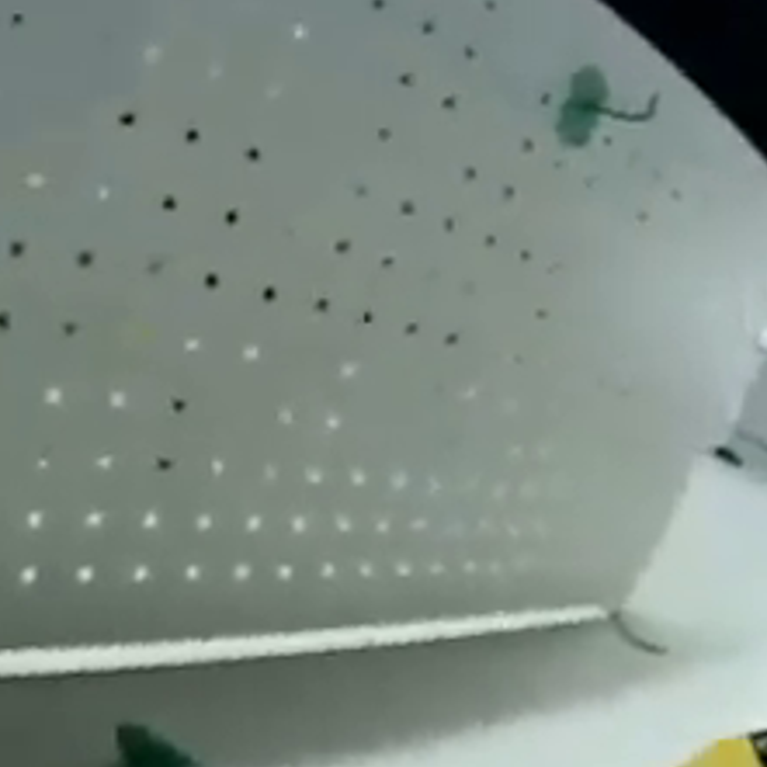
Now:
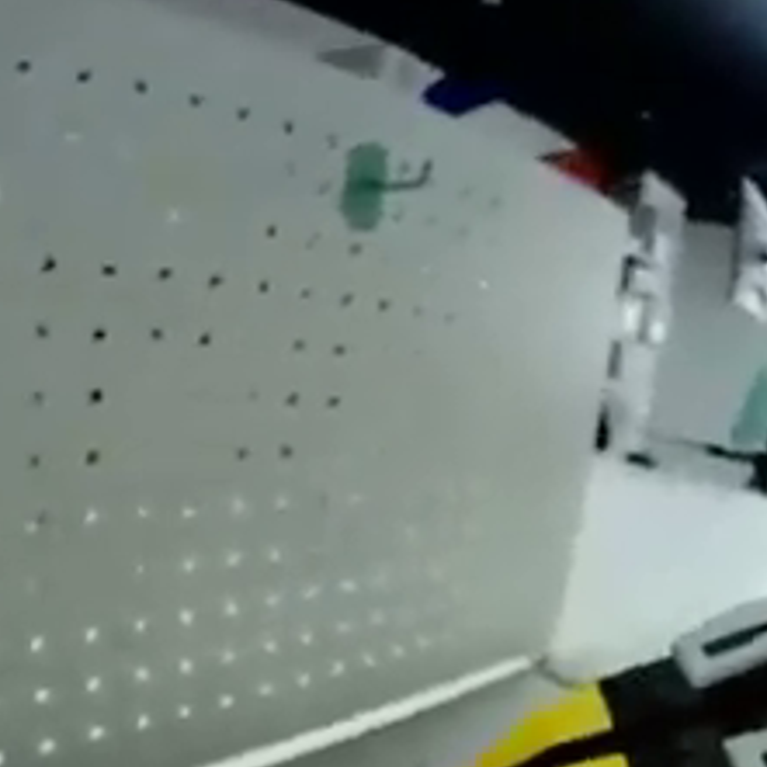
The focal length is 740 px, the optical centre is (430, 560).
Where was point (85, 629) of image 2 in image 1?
[210, 464]
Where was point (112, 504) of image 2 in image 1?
[273, 345]
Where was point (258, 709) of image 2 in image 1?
[351, 589]
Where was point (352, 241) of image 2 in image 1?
[558, 156]
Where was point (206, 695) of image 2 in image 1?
[307, 562]
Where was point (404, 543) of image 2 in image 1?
[530, 462]
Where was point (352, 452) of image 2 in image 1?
[508, 359]
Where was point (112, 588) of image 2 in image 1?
[249, 429]
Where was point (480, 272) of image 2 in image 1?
[665, 221]
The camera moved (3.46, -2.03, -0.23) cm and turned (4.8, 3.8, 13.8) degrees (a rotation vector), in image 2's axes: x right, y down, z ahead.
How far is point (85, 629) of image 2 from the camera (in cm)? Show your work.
Match in image 1: (210, 464)
Lens distortion: too large to triangulate
Depth ≈ 29.7 cm
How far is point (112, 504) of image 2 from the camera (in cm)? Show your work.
Match in image 1: (273, 345)
Lens distortion: too large to triangulate
Depth ≈ 29.1 cm
